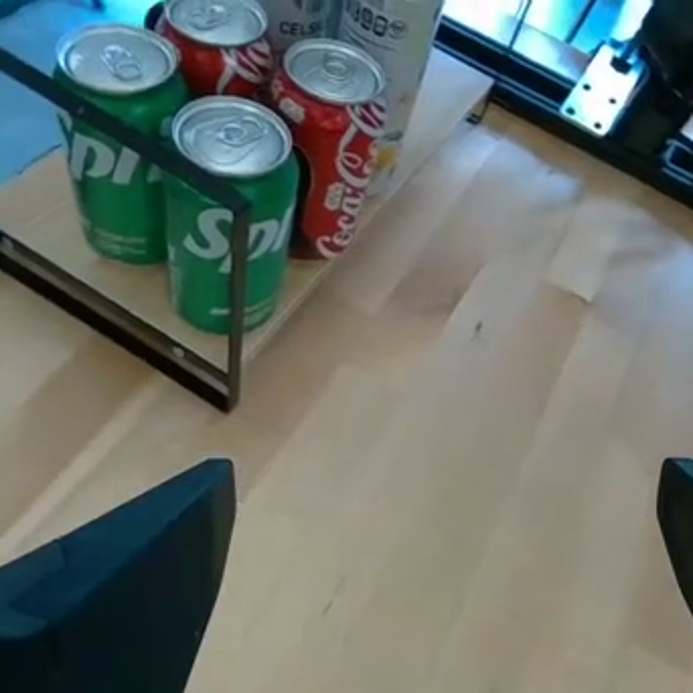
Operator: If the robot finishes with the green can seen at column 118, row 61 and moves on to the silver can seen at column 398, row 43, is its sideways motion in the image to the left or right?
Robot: right
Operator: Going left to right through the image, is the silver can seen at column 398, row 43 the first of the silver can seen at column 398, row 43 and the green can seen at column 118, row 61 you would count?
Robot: no
